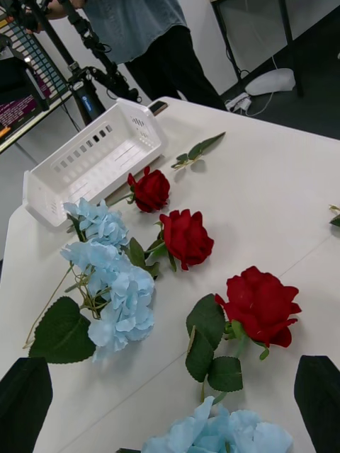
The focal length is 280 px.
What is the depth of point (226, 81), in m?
2.50
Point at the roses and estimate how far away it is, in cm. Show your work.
Location: (261, 304)
Edges: (226, 287), (292, 324)
Apparent size = √((292 - 226)² + (324 - 287)²) = 76 px
Actual size ≈ 7.1 cm
Distance from the camera = focal length · actual size / apparent size = 280 · 7.1 / 76 = 26.2 cm
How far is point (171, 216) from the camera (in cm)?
42.2
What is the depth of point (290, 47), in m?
1.76
